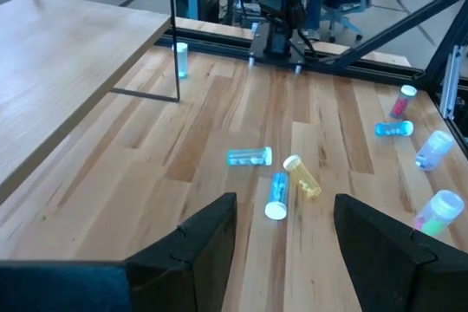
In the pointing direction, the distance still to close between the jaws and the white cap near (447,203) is 0.194m.
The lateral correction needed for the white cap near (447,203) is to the right.
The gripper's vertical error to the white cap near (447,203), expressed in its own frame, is 0.106m down.
